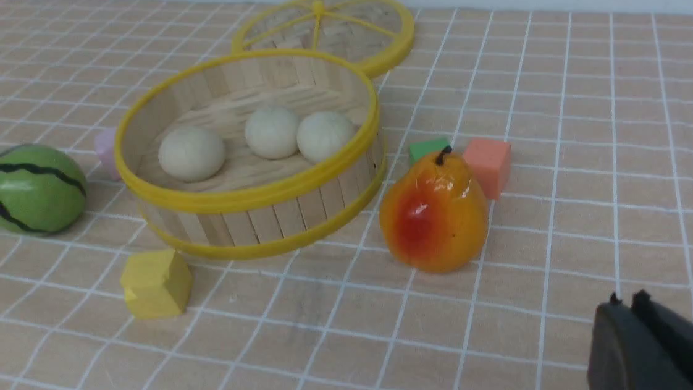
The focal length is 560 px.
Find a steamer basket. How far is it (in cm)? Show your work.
Pixel: (245, 215)
Endpoints: (126, 183), (378, 127)
Apparent size = √((378 - 126)² + (183 - 127)²) = 258 px
Physical size ≈ 20.1 cm
Depth = focal length × physical size / apparent size = 560 × 20.1 / 258 = 43.6 cm
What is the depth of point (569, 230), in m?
0.441
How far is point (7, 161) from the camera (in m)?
0.450
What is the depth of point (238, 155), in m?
0.505
